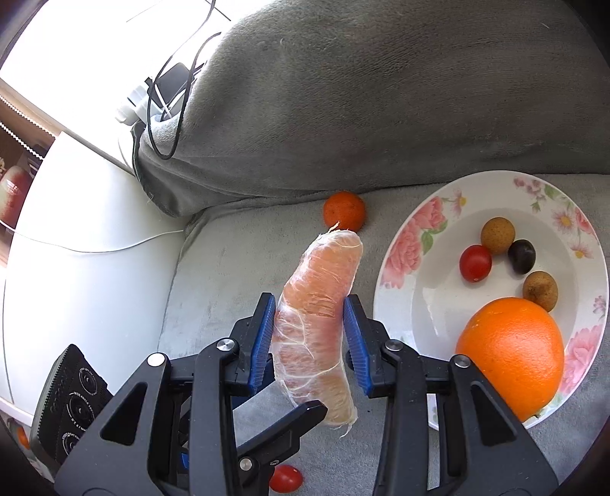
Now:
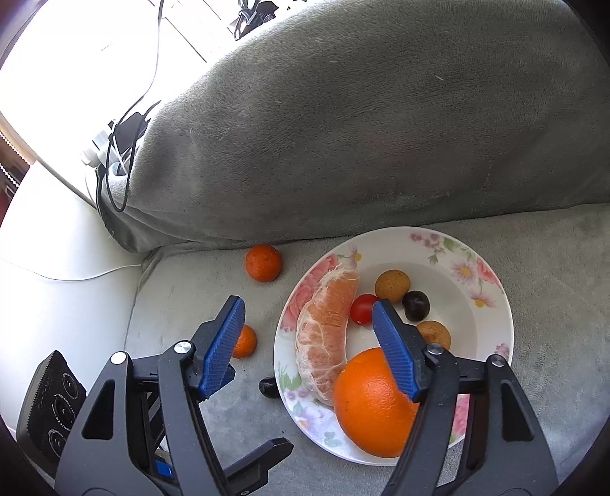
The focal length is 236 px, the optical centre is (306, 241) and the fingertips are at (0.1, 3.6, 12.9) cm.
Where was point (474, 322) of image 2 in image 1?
[575, 273]
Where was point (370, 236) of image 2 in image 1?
[473, 179]
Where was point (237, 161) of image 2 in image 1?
[340, 79]
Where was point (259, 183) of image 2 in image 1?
[360, 109]
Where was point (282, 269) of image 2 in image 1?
[366, 219]
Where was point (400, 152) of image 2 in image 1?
[506, 91]
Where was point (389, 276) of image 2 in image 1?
[497, 223]
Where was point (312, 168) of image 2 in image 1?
[419, 97]
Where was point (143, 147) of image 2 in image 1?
[207, 70]
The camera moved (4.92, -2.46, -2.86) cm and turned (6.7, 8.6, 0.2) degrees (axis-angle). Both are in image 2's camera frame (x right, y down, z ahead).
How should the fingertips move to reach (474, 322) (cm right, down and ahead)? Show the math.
Same point in image 1: (575, 273)
Lens distortion: too large to triangulate
Depth by eye ≈ 12.4 cm
Right of the camera ≈ 11.5 cm
Down from the camera ≈ 5.6 cm
Offset = (right, down, depth) - fingertips = (11.5, 5.6, 12.4) - (0.1, 3.6, 12.9) = (11.4, 2.0, -0.5) cm
Would closing now pinch that exact spot? no
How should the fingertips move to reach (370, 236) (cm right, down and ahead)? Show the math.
Same point in image 1: (473, 179)
Lens distortion: too large to triangulate
Depth by eye ≈ 18.5 cm
Right of the camera = (x - centre x) * depth / focal length = (370 - 306) * 18.5 / 236 = 5.0 cm
Down from the camera = (y - centre y) * depth / focal length = (236 - 241) * 18.5 / 236 = -0.4 cm
Offset = (right, down, depth) - fingertips = (5.0, -0.4, 18.5) - (0.1, 3.6, 12.9) = (4.9, -4.0, 5.6) cm
Would closing now pinch that exact spot? no
